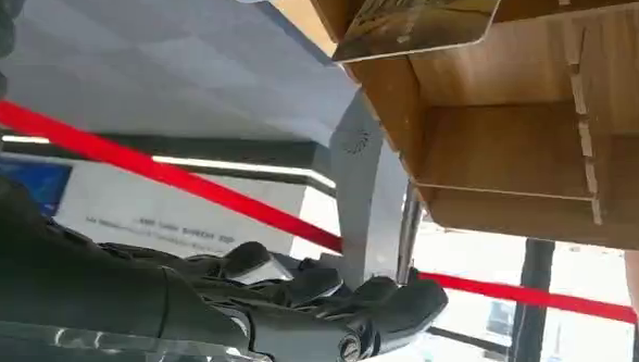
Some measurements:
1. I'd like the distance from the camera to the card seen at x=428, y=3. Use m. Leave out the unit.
0.15
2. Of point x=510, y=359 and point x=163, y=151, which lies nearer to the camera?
point x=510, y=359
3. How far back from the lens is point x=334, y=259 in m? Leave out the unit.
1.37
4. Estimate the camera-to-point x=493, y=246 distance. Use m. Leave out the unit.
3.46
